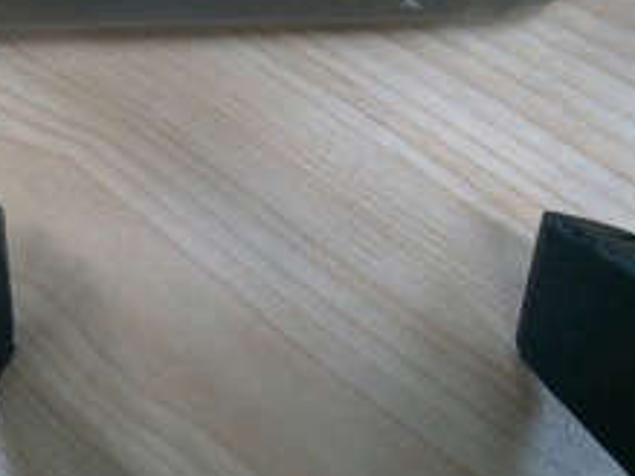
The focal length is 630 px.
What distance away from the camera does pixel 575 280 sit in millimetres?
86

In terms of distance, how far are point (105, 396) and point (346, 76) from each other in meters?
0.078

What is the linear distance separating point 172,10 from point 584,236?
0.082 meters

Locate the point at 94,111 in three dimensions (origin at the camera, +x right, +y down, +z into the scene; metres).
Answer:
(-0.043, -0.025, 0.117)

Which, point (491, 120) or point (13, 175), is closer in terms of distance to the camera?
point (13, 175)

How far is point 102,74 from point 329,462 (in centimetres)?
8.4

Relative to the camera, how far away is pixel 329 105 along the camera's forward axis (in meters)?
0.126

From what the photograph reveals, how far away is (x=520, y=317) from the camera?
0.111 meters

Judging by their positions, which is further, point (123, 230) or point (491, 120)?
point (491, 120)

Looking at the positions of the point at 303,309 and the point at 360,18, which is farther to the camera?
the point at 360,18

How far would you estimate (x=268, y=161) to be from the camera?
0.118 meters

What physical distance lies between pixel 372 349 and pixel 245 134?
0.046m

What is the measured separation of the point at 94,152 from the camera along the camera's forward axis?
113 mm

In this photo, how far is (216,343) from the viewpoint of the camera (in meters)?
0.102

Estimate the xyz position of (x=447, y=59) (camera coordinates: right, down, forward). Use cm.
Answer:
(2.6, -3.7, 13.6)

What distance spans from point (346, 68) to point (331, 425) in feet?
0.233

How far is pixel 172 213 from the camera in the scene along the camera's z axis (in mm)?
111

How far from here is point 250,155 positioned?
118 millimetres

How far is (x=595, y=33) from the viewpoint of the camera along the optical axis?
0.477 feet

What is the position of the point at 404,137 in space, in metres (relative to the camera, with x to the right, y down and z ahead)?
(0.016, -0.019, 0.126)

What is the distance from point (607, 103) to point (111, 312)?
0.105 m
